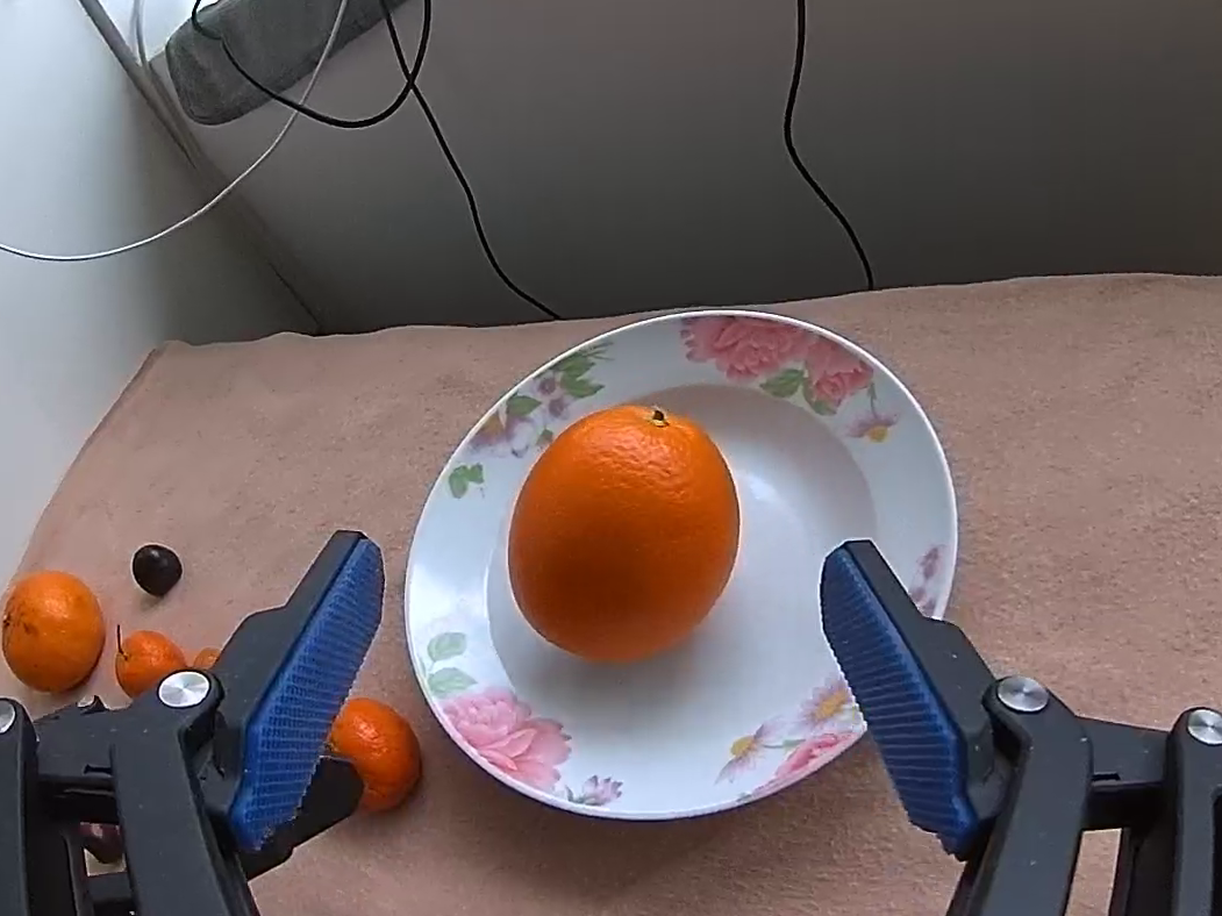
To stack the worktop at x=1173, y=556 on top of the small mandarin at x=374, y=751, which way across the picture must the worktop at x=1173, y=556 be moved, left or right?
left
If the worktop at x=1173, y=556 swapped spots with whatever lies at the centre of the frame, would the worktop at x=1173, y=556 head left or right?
left
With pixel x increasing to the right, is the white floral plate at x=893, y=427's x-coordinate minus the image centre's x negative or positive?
positive
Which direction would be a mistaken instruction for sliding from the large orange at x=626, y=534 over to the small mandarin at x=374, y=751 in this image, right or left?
right
